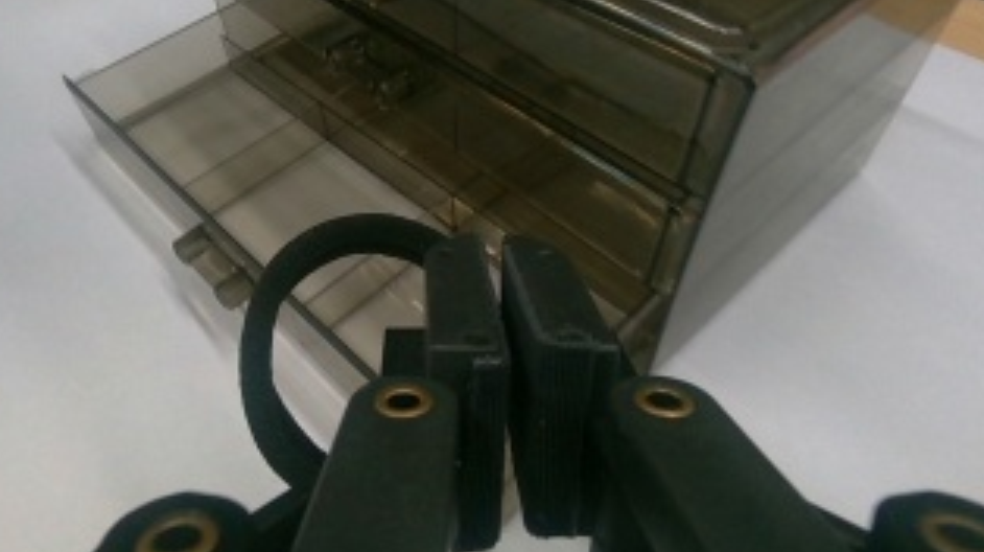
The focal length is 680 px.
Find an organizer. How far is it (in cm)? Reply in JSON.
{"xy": [590, 61], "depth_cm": 15.2}
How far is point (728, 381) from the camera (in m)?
0.198
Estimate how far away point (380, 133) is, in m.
0.239
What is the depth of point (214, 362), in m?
0.208
